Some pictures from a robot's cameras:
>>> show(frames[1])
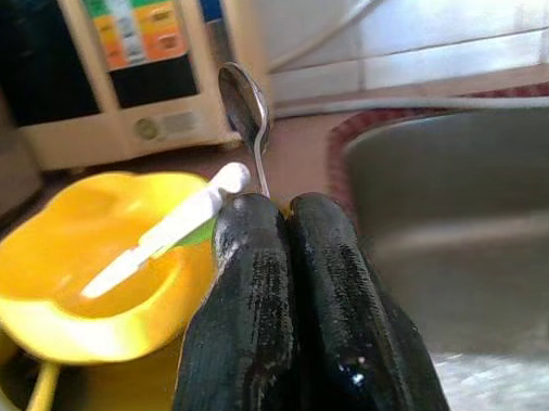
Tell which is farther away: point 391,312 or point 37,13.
point 37,13
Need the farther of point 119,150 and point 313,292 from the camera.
point 119,150
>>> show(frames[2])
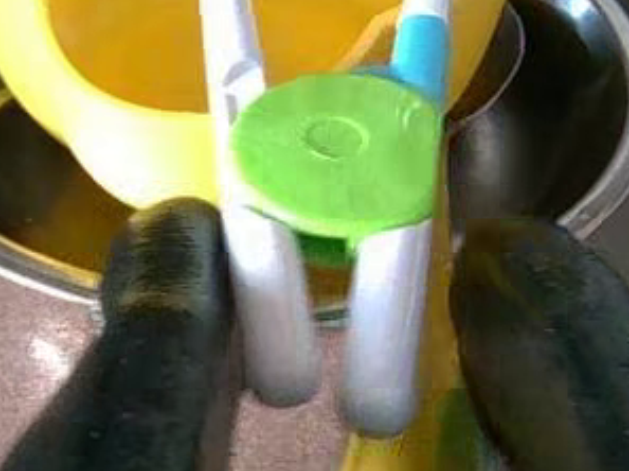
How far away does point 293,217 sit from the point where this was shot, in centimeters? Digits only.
9.4
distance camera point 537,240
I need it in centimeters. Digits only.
8.8
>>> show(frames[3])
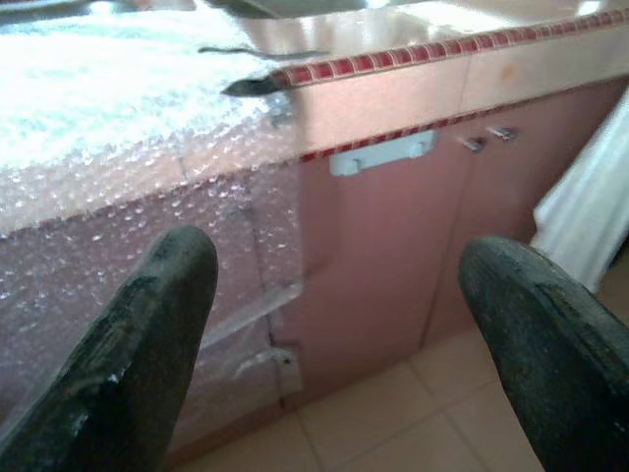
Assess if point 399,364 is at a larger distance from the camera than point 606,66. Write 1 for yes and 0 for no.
1
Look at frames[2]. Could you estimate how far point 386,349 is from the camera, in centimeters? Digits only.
8.5
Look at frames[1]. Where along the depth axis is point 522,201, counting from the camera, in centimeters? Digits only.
45.7
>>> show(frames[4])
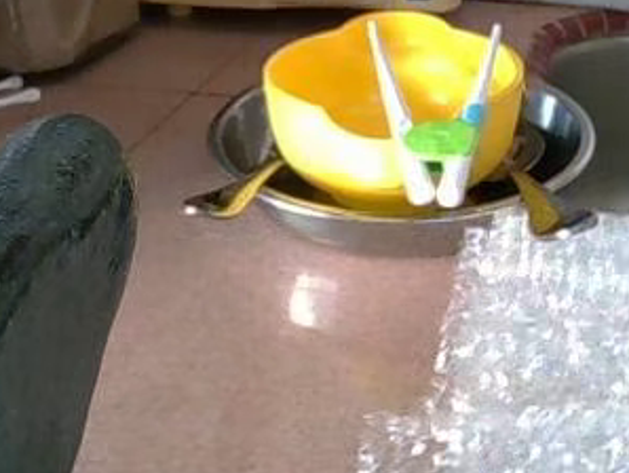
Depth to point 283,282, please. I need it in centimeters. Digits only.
31.9
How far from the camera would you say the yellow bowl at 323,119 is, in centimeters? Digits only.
31.3
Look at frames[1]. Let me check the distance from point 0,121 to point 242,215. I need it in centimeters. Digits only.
33.4
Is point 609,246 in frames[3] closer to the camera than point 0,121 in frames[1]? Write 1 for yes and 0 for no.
0
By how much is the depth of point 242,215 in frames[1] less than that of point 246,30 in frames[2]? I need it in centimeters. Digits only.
3.8
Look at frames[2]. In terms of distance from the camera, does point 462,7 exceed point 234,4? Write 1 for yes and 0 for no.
1
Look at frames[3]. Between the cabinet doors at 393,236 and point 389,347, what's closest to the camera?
cabinet doors at 393,236
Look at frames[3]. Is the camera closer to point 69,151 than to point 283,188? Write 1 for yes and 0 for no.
1
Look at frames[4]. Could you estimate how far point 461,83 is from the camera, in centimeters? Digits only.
38.2
